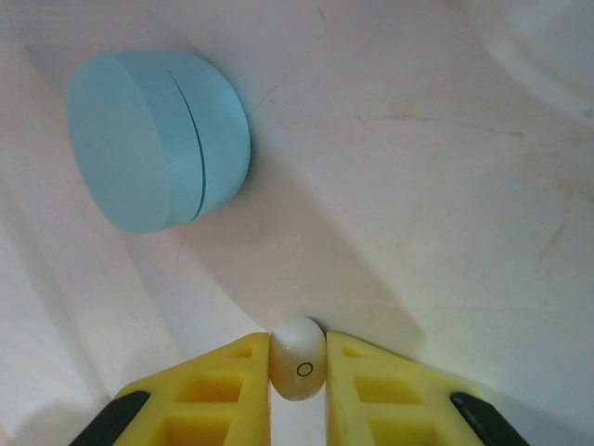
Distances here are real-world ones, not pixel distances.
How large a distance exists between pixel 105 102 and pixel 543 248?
83 mm

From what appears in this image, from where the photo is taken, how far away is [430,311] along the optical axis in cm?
6.8

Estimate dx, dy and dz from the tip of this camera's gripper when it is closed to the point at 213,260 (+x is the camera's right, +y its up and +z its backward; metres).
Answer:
(-0.029, 0.021, -0.029)

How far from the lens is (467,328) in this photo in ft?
0.208

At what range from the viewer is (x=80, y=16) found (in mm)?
128

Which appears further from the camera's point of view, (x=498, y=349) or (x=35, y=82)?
(x=35, y=82)

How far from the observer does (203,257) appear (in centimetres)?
12.7

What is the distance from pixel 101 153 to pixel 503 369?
94 mm

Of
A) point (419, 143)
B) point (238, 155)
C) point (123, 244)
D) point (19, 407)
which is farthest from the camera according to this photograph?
point (19, 407)

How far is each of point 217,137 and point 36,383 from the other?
1.998ft

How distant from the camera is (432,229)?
0.061 metres

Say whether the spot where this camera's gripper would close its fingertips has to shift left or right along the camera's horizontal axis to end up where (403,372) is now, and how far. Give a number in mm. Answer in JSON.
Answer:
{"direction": "right", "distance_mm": 20}

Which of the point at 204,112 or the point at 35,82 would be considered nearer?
the point at 204,112

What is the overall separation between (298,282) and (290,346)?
16 mm

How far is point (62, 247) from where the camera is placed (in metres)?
0.335

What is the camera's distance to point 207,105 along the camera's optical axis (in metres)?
0.074

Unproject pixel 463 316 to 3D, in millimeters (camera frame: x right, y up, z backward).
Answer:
(29, -16, -63)

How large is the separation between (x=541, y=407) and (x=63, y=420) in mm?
641

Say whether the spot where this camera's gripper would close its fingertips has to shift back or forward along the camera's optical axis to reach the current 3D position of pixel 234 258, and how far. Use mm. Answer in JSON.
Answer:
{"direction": "forward", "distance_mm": 19}

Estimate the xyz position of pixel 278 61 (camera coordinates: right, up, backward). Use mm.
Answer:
(-3, 32, -72)

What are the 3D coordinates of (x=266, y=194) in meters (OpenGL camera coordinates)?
(-0.007, 0.007, -0.090)

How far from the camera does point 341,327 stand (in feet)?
0.289

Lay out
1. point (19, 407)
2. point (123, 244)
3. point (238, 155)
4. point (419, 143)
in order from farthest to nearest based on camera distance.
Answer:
point (19, 407) → point (123, 244) → point (238, 155) → point (419, 143)

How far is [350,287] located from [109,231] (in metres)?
0.168

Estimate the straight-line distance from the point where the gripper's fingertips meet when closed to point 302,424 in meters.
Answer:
0.043

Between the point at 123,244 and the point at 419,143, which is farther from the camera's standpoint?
the point at 123,244

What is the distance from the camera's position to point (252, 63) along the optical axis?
0.252ft
